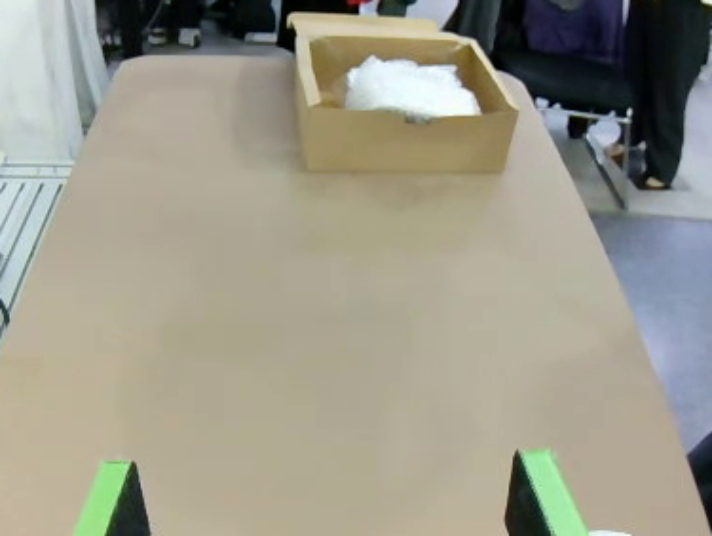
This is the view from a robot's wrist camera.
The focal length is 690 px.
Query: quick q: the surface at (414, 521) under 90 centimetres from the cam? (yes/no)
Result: yes
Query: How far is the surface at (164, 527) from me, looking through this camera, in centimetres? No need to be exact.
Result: roughly 45 centimetres
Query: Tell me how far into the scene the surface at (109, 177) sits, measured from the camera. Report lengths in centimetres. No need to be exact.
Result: roughly 74 centimetres
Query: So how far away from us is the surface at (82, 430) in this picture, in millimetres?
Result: roughly 503 millimetres
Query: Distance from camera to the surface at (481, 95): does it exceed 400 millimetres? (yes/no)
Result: yes
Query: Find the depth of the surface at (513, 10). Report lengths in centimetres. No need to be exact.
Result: roughly 237 centimetres
